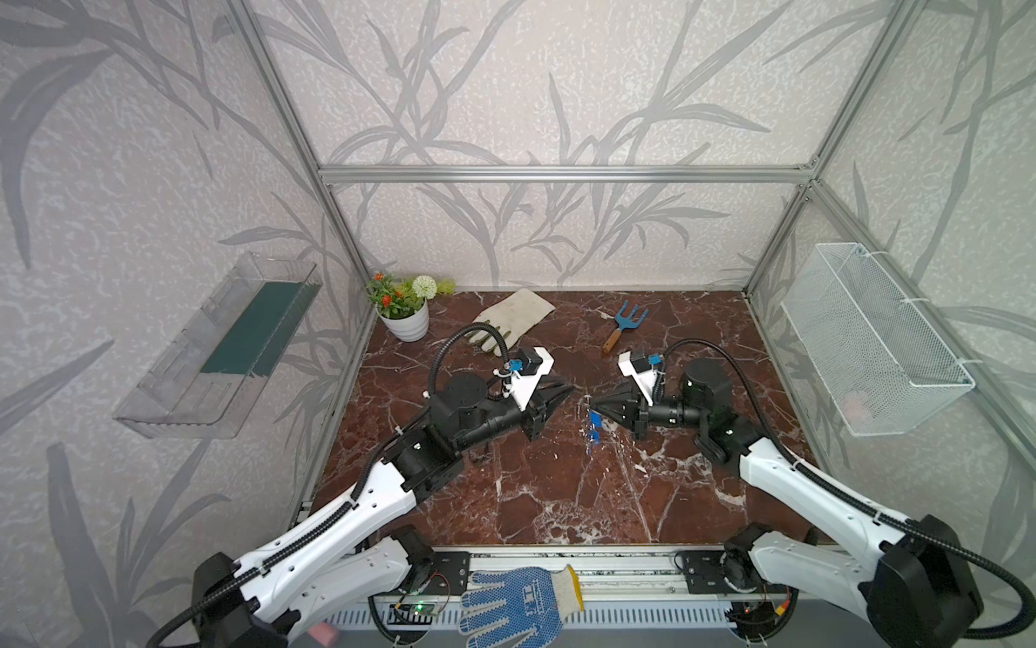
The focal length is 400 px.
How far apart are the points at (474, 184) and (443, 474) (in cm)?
75.3
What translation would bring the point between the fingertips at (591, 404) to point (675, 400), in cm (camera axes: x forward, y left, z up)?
-5.3, -13.3, 1.6
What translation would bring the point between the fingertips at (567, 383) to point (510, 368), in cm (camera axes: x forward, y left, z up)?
-12.0, 8.4, 3.9
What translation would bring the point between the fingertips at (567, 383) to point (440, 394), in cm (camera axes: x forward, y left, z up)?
-15.3, 17.2, 0.9
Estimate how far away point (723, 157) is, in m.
0.967
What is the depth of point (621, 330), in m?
1.130
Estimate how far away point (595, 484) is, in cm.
86.3
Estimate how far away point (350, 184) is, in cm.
100.6
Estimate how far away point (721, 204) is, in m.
1.074
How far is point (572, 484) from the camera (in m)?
0.867
